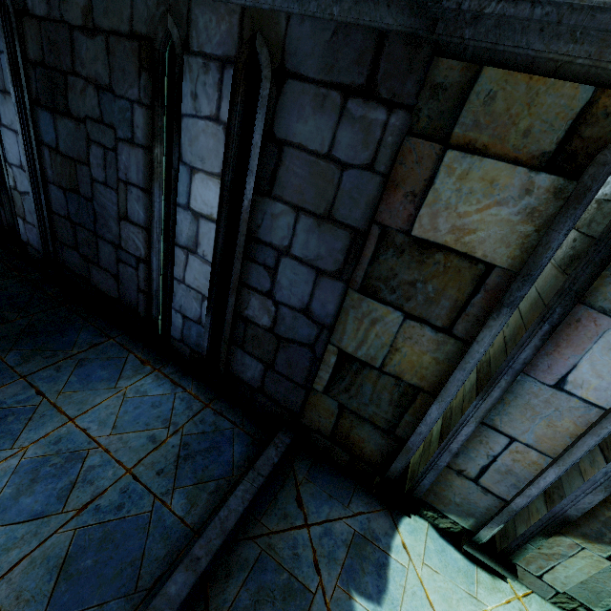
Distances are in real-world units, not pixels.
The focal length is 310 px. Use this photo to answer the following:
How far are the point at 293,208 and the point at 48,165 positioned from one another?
12.9 ft

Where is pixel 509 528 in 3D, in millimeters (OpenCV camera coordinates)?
(2022, 2212, 3031)

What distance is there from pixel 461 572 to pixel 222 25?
17.6 feet

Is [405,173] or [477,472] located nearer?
[405,173]

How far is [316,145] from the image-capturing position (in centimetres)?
246

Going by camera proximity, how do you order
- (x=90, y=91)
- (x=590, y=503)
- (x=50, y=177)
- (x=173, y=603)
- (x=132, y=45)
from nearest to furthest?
(x=173, y=603), (x=590, y=503), (x=132, y=45), (x=90, y=91), (x=50, y=177)

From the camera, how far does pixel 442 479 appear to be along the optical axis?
119 inches

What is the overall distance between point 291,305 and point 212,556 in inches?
86.8

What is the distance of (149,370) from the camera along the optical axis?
4059 mm

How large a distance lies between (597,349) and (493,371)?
66cm

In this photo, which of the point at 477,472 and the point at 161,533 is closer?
the point at 161,533

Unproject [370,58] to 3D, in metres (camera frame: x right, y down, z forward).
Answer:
(0.45, -1.69, 2.10)

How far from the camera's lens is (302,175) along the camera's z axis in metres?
2.60

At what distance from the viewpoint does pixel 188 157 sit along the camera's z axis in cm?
308

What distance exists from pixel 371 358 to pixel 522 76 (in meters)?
2.27

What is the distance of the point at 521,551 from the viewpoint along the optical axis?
2.83 m

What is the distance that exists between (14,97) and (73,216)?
159 cm

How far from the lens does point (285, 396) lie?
362cm

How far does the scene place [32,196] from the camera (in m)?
4.68

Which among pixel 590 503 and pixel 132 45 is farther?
pixel 132 45

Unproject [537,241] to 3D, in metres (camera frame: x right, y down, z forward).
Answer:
(1.55, -0.43, 2.04)

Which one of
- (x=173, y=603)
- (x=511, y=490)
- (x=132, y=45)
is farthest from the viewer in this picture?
(x=132, y=45)

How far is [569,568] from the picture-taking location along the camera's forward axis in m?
2.72
